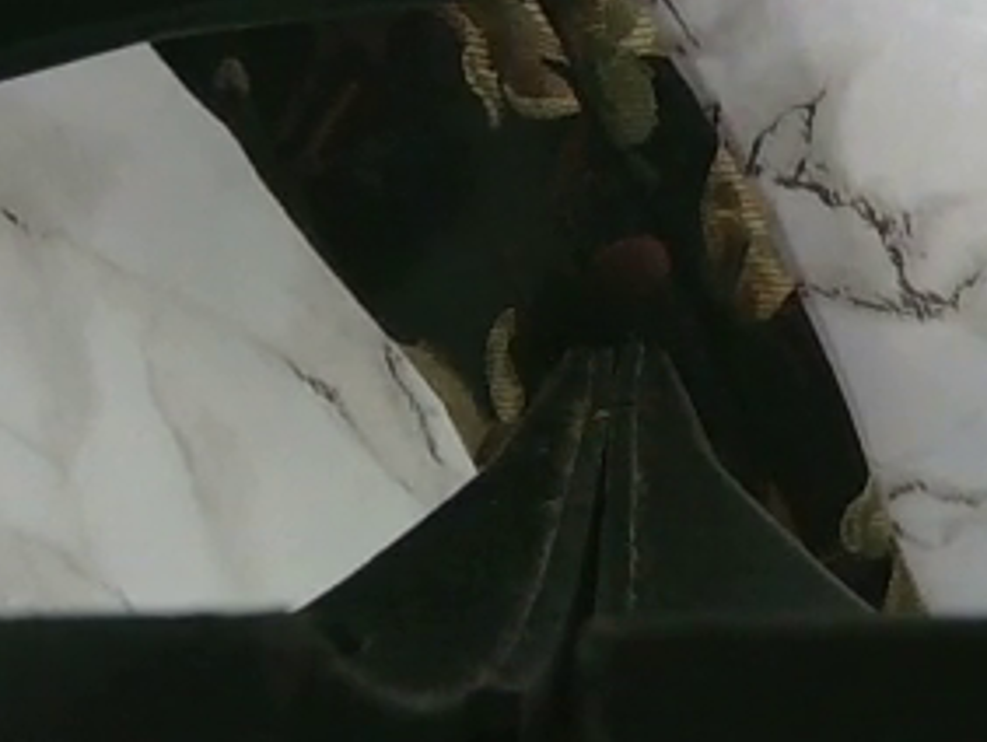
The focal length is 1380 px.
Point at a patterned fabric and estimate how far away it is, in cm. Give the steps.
Position in the image: (498, 159)
Opposite edges: (399, 340), (705, 106)
Span in the image = √((705 − 399)² + (340 − 106)²) = 385 px
True span ≈ 4.2 cm
Distance = focal length × true span ÷ span in the image = 1380 × 4.2 ÷ 385 = 15.1 cm
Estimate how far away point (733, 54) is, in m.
0.17
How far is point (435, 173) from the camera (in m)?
0.14
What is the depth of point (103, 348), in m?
0.19
